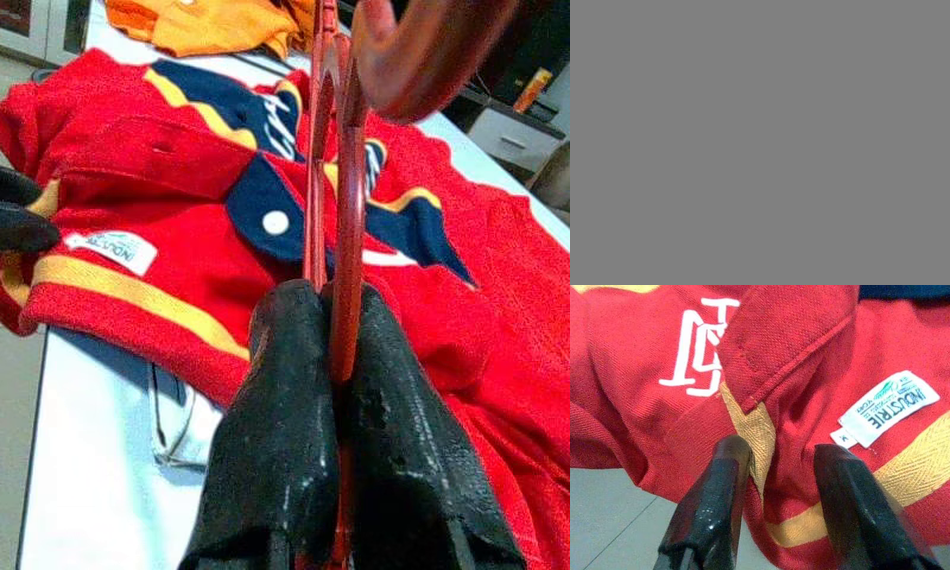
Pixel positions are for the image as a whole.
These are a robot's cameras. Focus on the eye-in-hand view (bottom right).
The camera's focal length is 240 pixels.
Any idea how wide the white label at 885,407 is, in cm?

Around 1.9 centimetres

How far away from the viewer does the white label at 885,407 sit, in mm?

Around 106 millimetres

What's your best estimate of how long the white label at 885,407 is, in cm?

Around 4.0 centimetres

